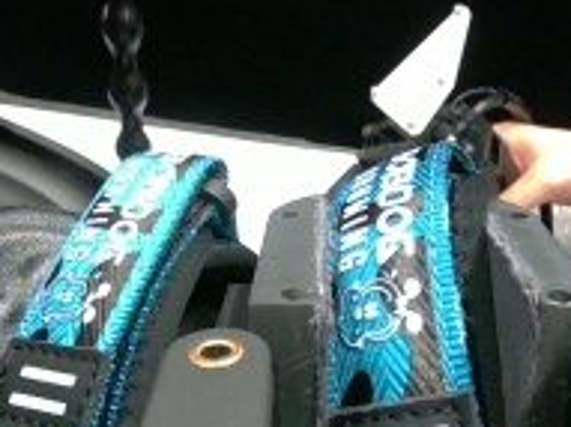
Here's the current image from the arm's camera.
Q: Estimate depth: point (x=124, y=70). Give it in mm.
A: Roughly 266 millimetres from the viewpoint.
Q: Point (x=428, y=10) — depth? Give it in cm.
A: Maybe 131.0 centimetres.
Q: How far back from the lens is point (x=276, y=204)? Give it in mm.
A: Somewhere near 524 millimetres.
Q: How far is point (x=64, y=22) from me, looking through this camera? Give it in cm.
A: 148.2 centimetres, roughly.
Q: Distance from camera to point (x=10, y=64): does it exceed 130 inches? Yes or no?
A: no
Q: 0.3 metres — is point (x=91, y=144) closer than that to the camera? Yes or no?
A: no
